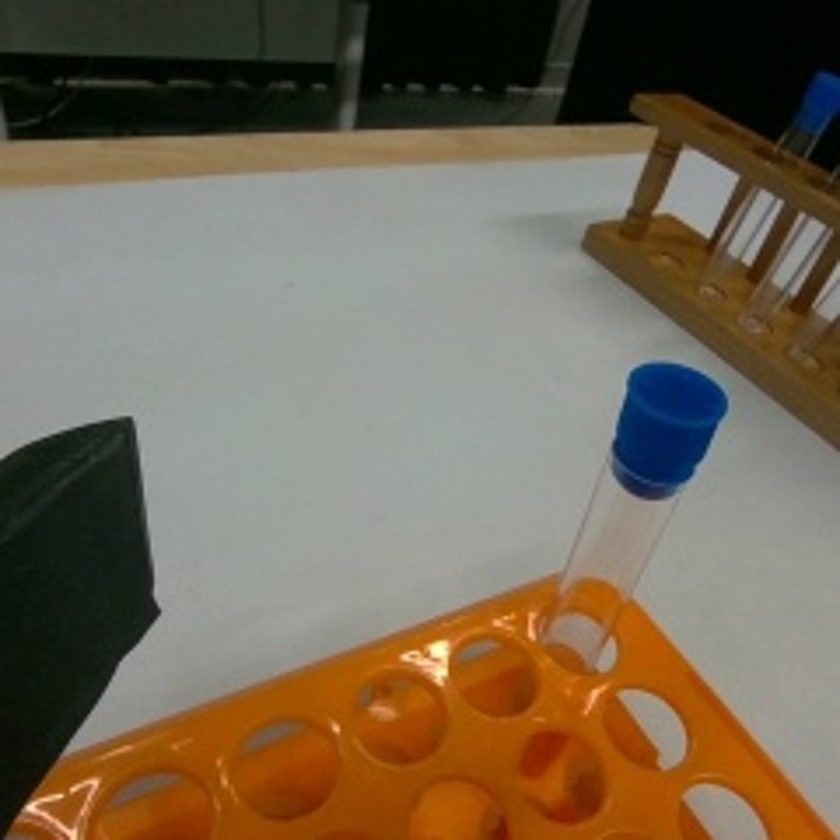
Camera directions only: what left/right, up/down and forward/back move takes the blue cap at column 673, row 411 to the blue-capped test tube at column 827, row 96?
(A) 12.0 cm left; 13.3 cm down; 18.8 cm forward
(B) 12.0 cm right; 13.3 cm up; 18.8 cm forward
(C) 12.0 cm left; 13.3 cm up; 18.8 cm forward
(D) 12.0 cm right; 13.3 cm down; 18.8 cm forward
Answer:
(B) 12.0 cm right; 13.3 cm up; 18.8 cm forward
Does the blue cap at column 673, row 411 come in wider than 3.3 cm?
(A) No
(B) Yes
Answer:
(A) No
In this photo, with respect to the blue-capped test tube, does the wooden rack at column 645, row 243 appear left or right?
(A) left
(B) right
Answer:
(A) left
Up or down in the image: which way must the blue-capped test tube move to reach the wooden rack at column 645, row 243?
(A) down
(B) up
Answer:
(A) down
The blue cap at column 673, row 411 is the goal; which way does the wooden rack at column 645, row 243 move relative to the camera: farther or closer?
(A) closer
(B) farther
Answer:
(A) closer
